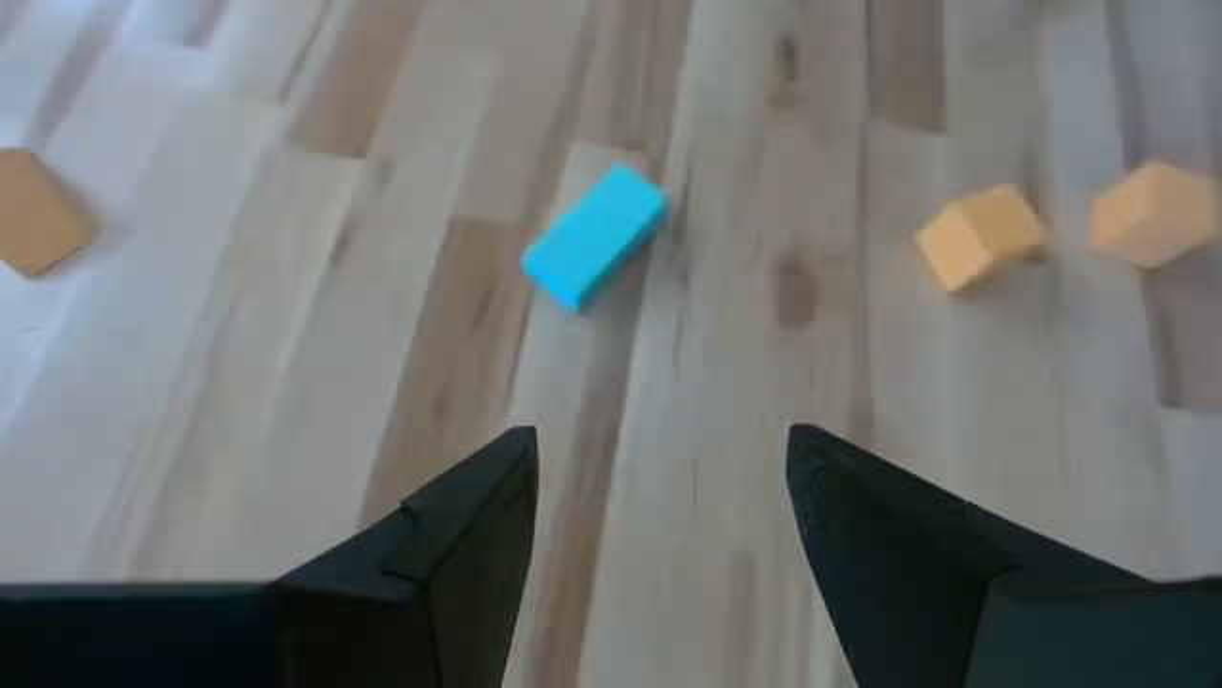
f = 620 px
Input: How long is the teal bar in actual size in cm?
Output: about 6.4 centimeters
Input: In the real world, how wide is the teal bar in cm?
Output: about 3.1 centimeters
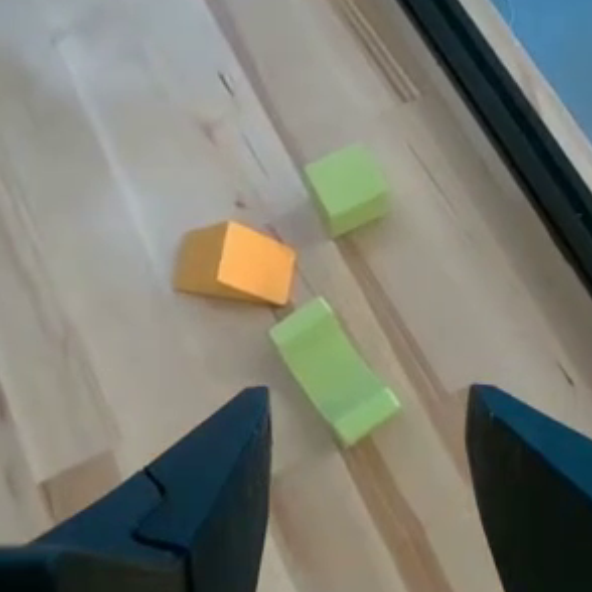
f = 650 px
Input: How long is the light green bar in actual size in cm?
Output: about 6.2 centimeters
Input: In the real world, how wide is the light green cube located at x=347, y=188 in cm?
Output: about 3.4 centimeters
